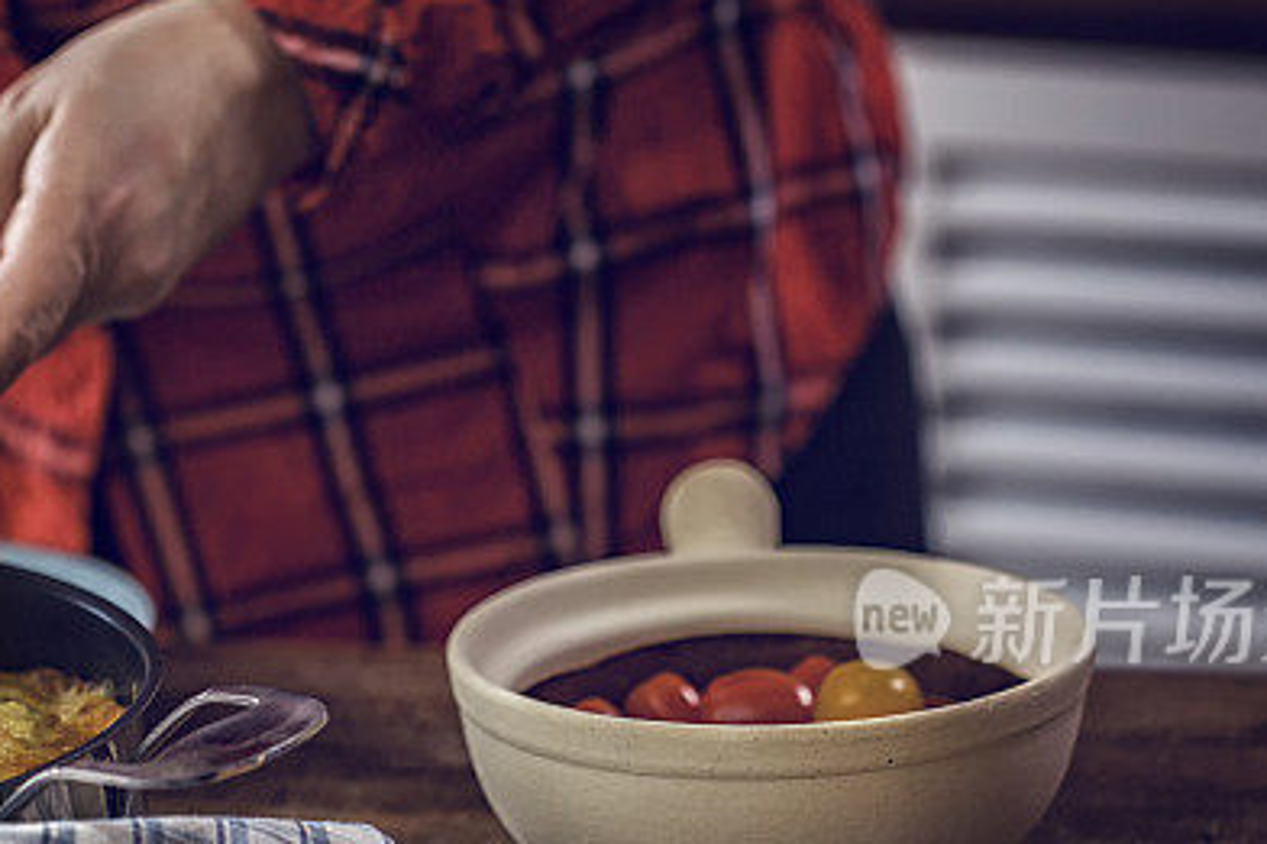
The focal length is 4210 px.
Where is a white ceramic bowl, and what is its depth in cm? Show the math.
Location: (767, 780)
Edges: (463, 716), (1071, 729)
Span in pixels = √((1071 - 463)² + (729 - 716)²) = 608 px
Real span ≈ 18.1 cm
Distance from the camera = focal length · real span / span in pixels = 4210 · 18.1 / 608 = 125.3 cm
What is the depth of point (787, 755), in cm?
122.4
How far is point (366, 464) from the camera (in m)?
1.742
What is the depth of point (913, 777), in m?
1.229
